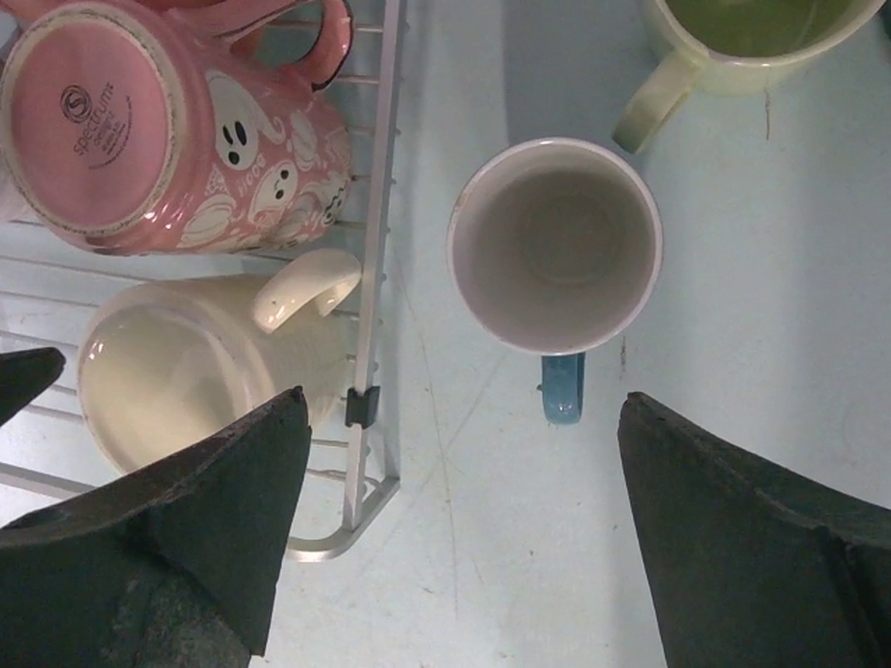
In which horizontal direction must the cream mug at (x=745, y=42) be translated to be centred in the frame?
Left.

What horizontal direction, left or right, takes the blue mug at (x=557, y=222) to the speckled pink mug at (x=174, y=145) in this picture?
Left.

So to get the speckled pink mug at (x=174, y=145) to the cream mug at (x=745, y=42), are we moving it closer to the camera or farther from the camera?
Farther.

